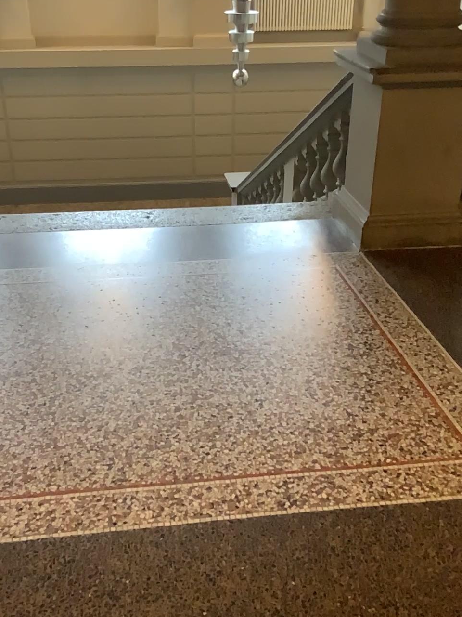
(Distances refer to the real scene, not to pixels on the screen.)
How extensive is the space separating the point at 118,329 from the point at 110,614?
1534 mm

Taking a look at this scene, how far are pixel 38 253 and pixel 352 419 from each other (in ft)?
6.87

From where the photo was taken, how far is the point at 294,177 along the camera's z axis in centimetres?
486

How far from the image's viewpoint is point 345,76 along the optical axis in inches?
162

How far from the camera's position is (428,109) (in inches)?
151

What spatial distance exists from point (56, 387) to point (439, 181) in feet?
7.61

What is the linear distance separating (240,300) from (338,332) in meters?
0.51

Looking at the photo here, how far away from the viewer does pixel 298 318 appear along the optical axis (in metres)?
3.30

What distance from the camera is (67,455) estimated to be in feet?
7.81

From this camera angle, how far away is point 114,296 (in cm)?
349

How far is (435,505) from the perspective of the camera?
2.19 meters

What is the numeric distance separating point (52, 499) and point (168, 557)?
42 centimetres

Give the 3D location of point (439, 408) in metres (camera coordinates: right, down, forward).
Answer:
(0.72, 0.35, 2.66)

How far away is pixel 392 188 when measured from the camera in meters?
3.98

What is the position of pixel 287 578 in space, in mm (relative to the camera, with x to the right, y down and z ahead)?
(144, 686, 1925)

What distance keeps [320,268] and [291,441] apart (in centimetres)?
150

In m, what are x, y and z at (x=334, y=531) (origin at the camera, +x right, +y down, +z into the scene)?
(0.28, 0.61, 2.09)

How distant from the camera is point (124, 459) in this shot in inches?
93.4
